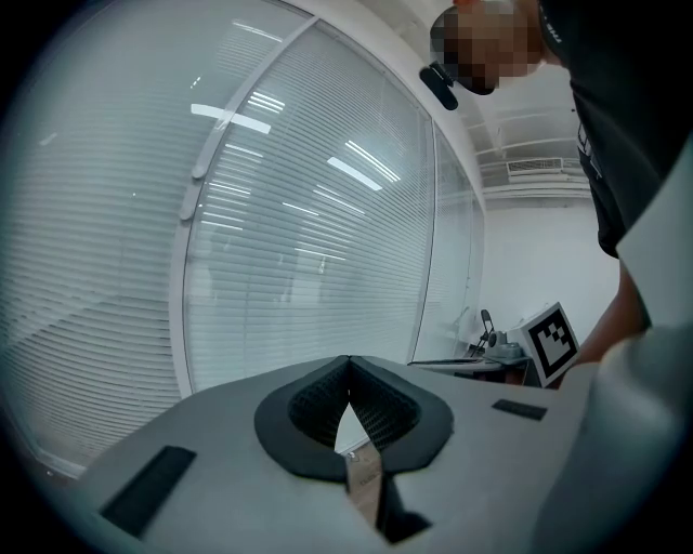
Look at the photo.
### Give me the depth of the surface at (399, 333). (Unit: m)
0.816 m

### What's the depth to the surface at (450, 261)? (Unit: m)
1.175 m

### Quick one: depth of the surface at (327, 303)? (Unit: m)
0.532 m

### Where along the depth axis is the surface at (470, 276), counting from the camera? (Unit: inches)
66.7 in

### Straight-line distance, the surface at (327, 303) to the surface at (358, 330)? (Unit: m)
0.198 m

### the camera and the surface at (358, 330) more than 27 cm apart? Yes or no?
Yes

